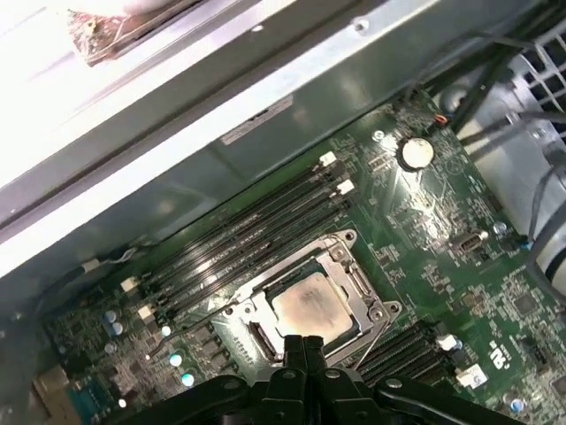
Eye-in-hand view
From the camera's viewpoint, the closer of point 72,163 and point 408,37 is point 72,163.
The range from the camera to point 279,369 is 11.6 centimetres.
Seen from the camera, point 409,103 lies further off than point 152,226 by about 3.4 centimetres.
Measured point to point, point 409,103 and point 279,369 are 19.2 centimetres apart.
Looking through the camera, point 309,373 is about 12.0 centimetres away.
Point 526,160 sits 24.5 centimetres from the camera.
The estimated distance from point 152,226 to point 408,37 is 15.8 centimetres.
